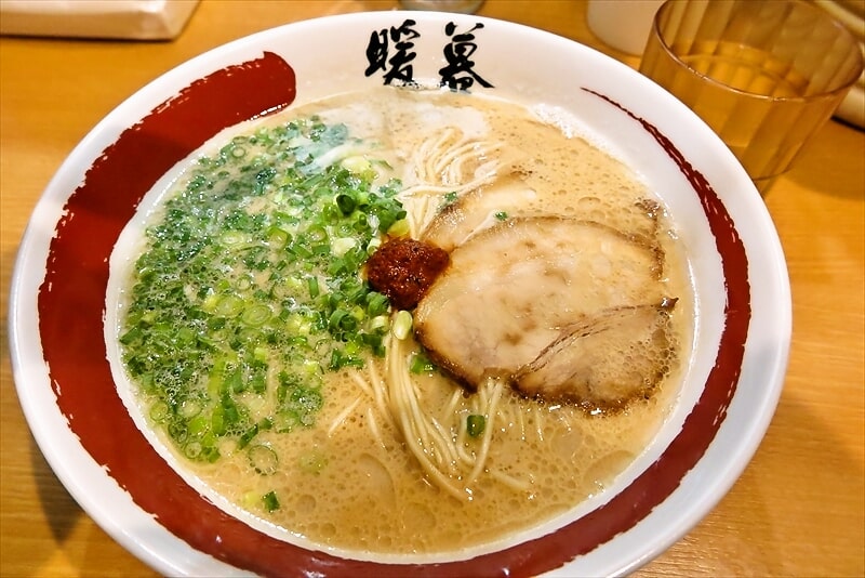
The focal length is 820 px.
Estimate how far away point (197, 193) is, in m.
0.264
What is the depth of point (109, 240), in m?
0.242
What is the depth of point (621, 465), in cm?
20.9
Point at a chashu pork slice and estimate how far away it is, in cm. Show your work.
Position in the image: (529, 292)
Opposite edges: (416, 336), (656, 247)
Span in the image = √((656 − 416)² + (336 − 247)²) = 256 px
True span ≈ 7.3 cm
Depth = focal length × true span / span in the image = 820 × 7.3 / 256 = 23.4 cm
